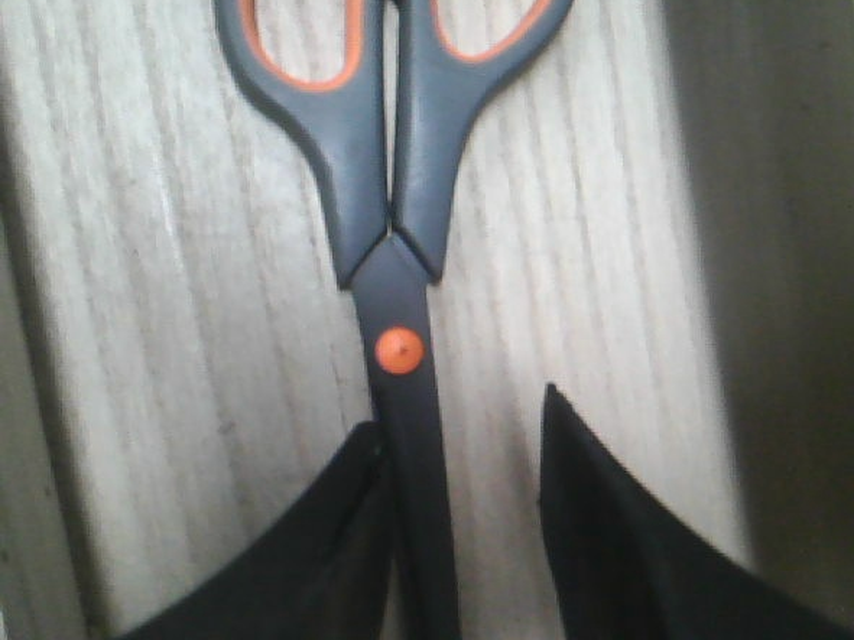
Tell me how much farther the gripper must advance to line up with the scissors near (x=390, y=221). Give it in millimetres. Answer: About 48 millimetres.
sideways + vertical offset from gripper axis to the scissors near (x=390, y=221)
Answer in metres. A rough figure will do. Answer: 0.02 metres left, 0.03 metres up.
